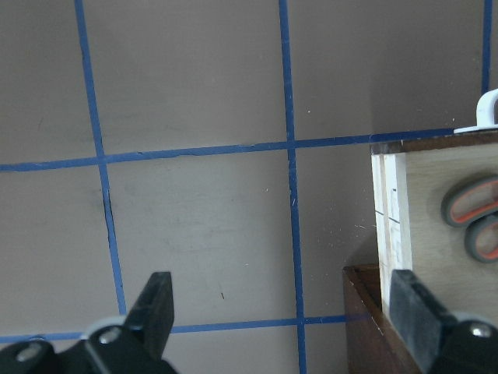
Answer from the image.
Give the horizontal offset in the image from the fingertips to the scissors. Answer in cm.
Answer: Right: 18.4 centimeters.
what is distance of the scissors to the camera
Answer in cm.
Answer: 33.8 centimeters.
